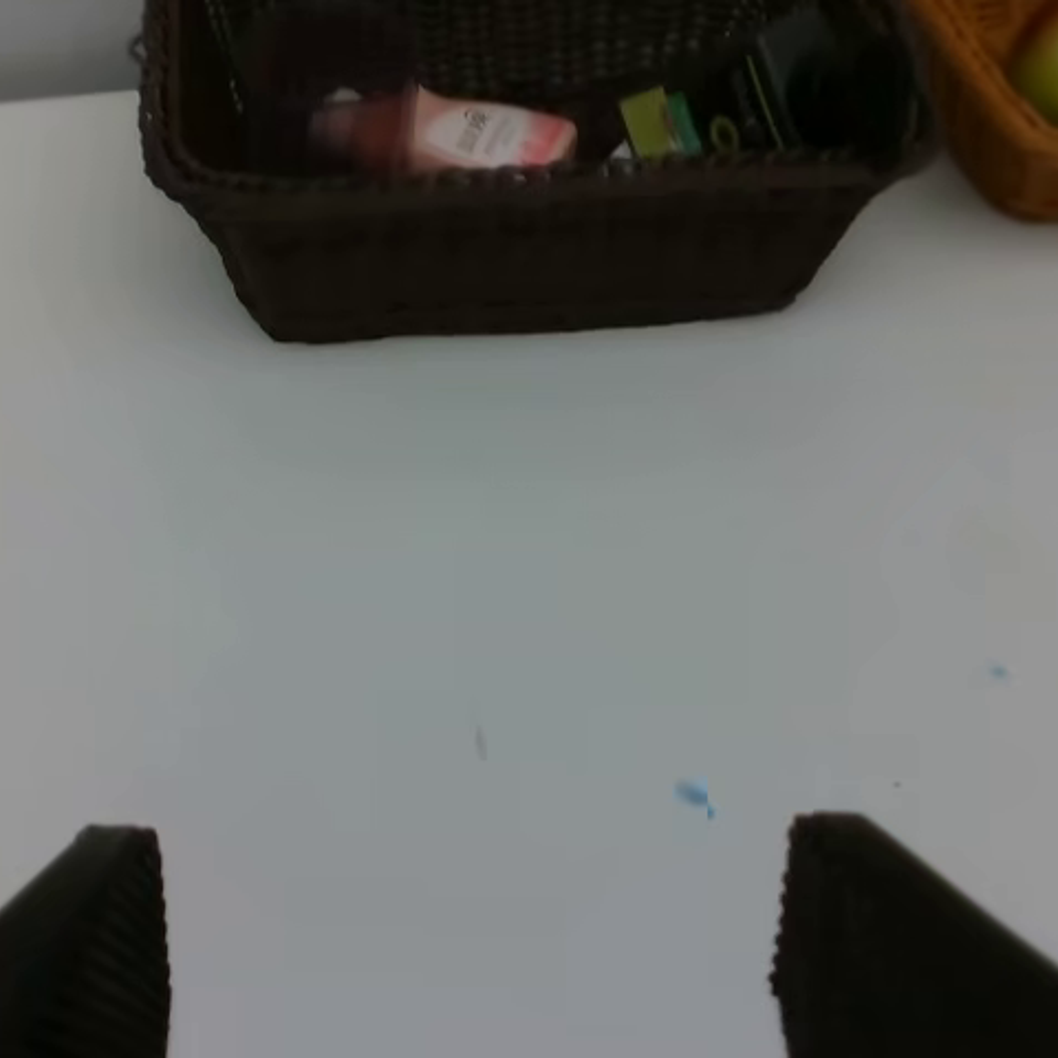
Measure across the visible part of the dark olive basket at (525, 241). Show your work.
Real size ≈ 27.3 cm
Opposite edges: (146, 171), (911, 171)
Size in the image = 911 - 146 = 765 px
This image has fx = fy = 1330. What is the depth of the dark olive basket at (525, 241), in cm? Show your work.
Depth = focal length · real size / size in the image = 1330 · 27.3 / 765 = 47.5 cm
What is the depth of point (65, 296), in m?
0.573
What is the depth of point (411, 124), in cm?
58.1
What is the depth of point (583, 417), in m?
0.542
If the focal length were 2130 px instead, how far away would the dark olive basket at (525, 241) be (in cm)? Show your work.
Depth = focal length · real size / size in the image = 2130 · 27.3 / 765 = 76.0 cm
